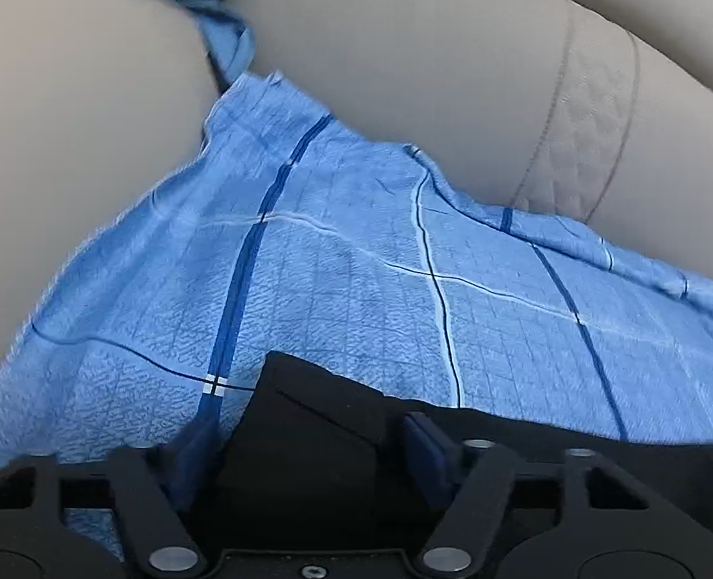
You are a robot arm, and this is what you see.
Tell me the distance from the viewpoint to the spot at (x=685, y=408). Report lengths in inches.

10.1

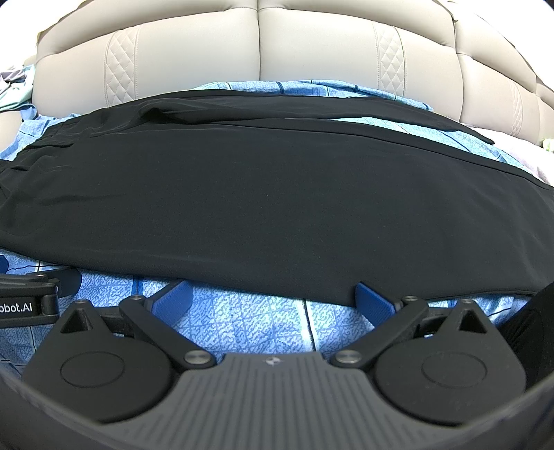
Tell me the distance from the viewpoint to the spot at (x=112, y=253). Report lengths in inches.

5.0

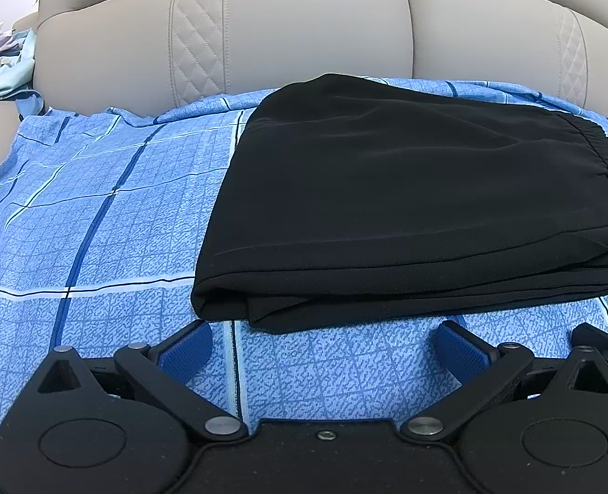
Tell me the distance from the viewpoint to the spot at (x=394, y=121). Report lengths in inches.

9.1

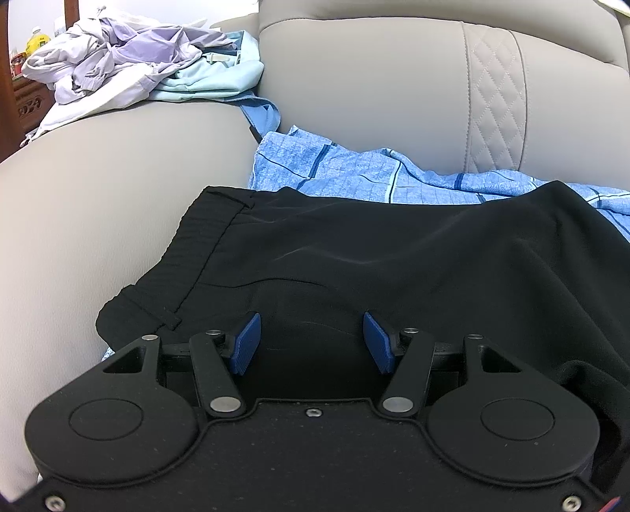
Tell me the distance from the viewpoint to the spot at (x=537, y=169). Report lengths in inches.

11.9

